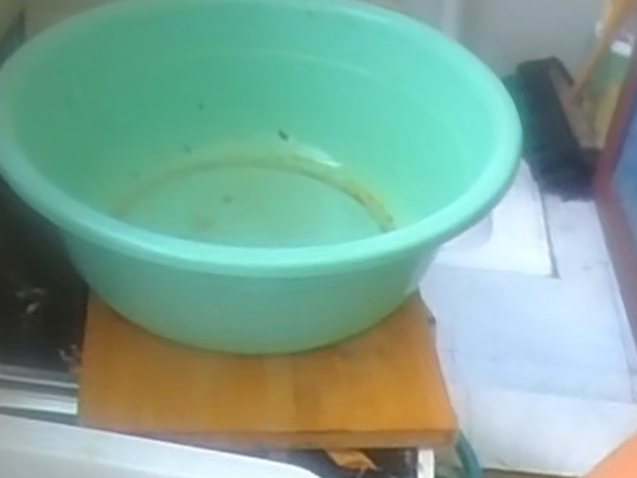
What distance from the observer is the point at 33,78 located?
94.5 centimetres

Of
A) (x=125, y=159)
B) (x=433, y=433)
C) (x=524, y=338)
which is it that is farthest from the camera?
(x=524, y=338)

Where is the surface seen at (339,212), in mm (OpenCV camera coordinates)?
(22, -28, 1057)

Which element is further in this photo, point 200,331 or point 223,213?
point 223,213

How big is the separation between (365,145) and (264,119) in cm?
11.4

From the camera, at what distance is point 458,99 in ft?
3.440

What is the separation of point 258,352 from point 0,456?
0.298 meters

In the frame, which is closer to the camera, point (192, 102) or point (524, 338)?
point (192, 102)

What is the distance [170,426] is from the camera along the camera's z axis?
0.760 m

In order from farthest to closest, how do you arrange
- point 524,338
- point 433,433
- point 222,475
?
point 524,338 > point 433,433 > point 222,475

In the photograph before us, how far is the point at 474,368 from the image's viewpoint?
198.7cm

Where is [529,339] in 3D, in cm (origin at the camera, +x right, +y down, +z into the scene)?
(42.9, 20.5, 209.0)

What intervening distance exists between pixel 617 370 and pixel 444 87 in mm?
1106

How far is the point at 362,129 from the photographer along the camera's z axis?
3.546 feet

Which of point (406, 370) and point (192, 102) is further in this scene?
point (192, 102)

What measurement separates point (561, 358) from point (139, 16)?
4.197 ft

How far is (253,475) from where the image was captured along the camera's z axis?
0.557 m

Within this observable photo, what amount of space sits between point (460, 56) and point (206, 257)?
0.496 metres

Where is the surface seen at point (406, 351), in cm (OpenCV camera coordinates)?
(7.5, 9.6, 87.7)

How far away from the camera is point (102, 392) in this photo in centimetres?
76.7

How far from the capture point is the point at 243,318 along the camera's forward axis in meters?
0.793

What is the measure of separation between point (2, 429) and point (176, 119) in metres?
0.561

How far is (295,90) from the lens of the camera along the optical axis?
1.105 m
